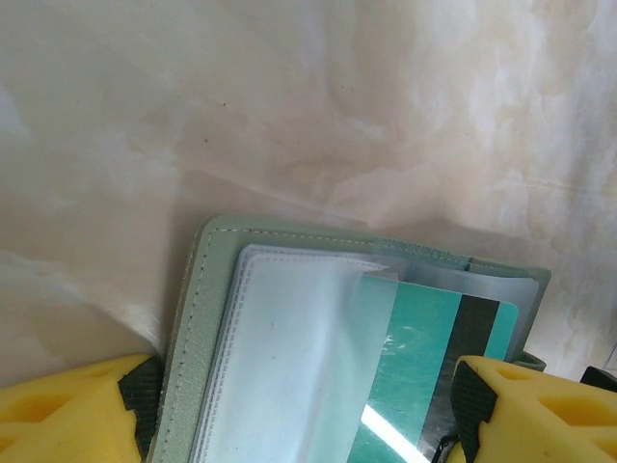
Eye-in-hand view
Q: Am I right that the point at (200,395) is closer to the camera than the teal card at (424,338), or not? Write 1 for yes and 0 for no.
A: 1
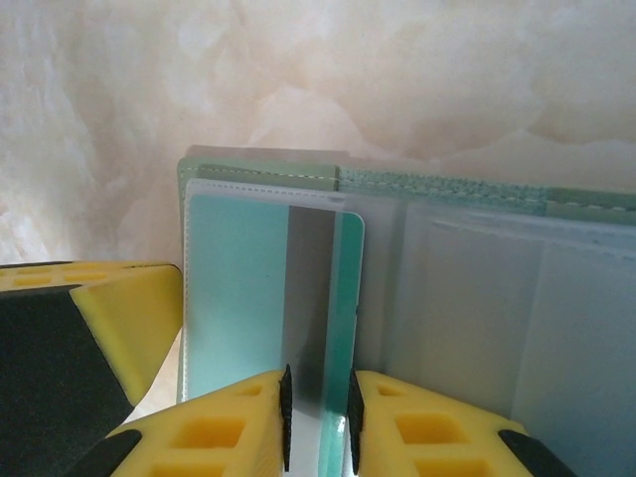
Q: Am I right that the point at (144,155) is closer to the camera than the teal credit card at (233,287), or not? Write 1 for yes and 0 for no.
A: 0
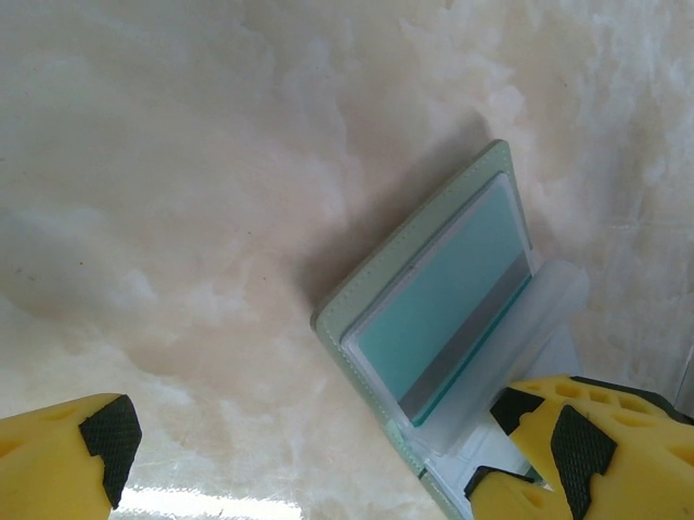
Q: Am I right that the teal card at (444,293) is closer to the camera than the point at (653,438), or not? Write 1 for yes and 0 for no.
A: 0
